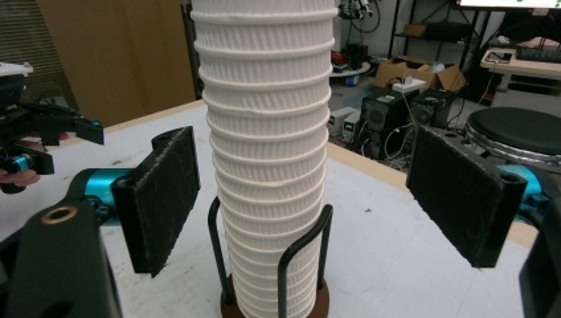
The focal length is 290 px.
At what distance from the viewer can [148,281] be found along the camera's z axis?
312mm

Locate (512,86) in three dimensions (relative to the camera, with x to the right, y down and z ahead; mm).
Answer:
(1194, -368, 1465)

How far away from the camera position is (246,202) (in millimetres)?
180

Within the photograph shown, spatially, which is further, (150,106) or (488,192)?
(150,106)

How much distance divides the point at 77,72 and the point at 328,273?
1958 mm

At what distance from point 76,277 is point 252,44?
0.383 ft

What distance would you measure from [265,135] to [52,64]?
9.760 ft

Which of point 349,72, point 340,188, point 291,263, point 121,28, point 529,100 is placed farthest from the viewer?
point 349,72

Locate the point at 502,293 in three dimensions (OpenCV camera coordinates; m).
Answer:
(0.229, 0.139, 0.294)

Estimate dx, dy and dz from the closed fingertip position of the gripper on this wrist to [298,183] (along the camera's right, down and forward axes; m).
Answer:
(0.002, 0.009, 0.067)

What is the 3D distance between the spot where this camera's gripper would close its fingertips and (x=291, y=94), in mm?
53

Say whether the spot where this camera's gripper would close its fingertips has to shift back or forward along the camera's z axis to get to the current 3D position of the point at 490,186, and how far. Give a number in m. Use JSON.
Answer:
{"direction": "back", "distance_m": 0.039}

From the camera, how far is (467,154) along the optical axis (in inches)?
3.30

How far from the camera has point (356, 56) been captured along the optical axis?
3306mm

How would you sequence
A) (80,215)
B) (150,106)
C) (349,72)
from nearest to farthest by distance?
1. (80,215)
2. (150,106)
3. (349,72)

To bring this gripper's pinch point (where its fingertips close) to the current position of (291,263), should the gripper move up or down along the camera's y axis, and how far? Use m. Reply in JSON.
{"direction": "down", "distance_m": 0.069}

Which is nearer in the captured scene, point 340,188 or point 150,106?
point 340,188

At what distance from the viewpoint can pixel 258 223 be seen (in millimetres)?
188

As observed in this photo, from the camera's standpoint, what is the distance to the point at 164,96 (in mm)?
2051

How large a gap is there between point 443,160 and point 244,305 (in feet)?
0.728

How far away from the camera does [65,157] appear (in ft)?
1.778

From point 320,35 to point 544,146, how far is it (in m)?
0.965

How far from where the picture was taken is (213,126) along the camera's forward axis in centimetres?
17.0

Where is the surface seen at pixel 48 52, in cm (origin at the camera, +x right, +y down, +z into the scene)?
(-191.5, -87.6, 235.7)

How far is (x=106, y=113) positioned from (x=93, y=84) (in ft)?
0.641

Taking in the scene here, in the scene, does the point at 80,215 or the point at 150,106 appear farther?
the point at 150,106

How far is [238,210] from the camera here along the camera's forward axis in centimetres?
19.0
